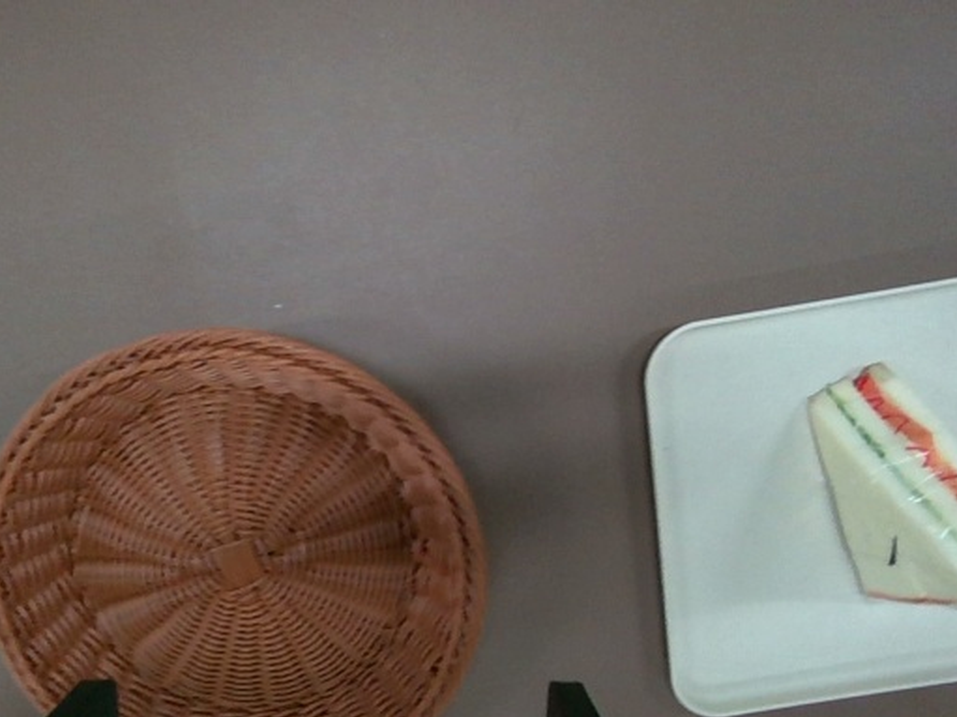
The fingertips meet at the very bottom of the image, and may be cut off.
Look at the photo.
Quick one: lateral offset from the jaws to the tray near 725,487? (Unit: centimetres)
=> Roughly 22.4 centimetres right for the tray near 725,487.
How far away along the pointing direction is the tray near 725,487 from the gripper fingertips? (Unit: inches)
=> 11.6 inches in the pointing direction.
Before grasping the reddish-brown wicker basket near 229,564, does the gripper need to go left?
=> Yes.
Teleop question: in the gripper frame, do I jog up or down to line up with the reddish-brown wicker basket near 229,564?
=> You'd move down.
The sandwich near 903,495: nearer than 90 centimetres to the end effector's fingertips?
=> Yes.
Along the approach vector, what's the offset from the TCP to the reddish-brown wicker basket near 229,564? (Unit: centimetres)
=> 28.8 centimetres more.
